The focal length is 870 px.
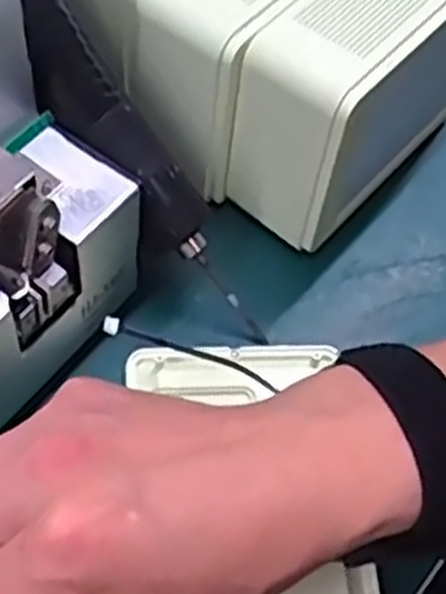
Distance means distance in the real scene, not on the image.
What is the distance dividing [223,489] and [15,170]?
5.97 inches

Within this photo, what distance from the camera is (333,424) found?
26.3cm

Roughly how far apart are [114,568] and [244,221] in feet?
0.816

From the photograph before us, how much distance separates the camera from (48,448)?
0.237 m

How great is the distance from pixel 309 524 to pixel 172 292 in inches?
7.92

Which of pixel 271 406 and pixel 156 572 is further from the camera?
pixel 271 406

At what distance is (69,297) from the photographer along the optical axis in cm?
35.5

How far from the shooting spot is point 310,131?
0.380 metres

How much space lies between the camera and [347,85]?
0.363 metres

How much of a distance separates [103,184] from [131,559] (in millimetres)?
175

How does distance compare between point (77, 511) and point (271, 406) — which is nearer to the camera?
point (77, 511)

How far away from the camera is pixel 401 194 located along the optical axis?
470 mm

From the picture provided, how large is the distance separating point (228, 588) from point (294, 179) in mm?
216

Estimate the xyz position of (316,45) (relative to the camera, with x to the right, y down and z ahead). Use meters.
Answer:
(0.038, -0.102, 0.374)

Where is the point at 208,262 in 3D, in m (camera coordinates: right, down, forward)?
(-0.007, -0.016, 0.411)

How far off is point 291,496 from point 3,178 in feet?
0.529

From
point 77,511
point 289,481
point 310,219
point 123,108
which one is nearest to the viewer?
point 77,511

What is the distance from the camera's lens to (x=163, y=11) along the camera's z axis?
15.08 inches

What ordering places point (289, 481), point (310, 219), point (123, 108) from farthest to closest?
point (310, 219) > point (123, 108) > point (289, 481)

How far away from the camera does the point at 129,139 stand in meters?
0.374

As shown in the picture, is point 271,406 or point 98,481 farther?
point 271,406

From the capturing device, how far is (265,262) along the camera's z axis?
42.9cm

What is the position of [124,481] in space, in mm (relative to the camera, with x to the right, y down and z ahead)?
(-27, 51, 233)
